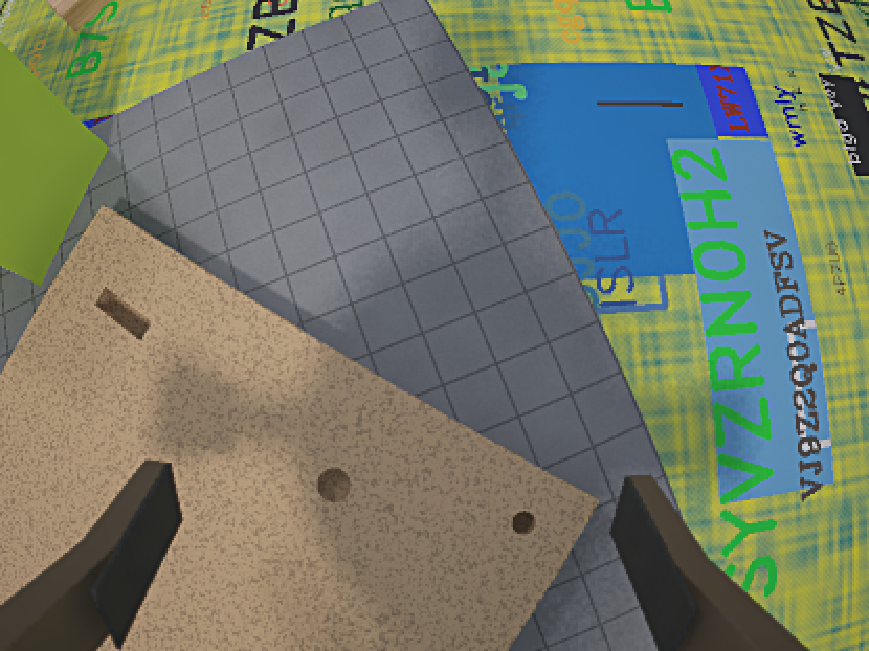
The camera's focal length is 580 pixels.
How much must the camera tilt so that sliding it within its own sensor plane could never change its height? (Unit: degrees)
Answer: 14
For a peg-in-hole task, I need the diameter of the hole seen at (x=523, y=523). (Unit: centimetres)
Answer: 0.6
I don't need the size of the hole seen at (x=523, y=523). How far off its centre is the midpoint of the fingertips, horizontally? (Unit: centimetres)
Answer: 2.9
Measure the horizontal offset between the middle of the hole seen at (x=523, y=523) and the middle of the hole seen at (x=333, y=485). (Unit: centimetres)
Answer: 4.8
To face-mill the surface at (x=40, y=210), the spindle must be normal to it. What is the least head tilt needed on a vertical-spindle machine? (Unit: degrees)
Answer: 90
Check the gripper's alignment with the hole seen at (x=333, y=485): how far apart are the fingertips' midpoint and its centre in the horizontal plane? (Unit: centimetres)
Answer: 1.9
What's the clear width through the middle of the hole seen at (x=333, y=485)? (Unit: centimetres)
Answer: 0.9
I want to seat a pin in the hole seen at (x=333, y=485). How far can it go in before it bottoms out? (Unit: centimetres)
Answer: 0.5
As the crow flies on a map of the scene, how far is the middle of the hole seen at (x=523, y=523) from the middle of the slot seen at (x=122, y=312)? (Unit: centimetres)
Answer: 12.8
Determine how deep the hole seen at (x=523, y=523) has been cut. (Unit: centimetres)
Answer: 0.7
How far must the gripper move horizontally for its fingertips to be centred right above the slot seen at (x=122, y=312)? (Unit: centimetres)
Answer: 10.0
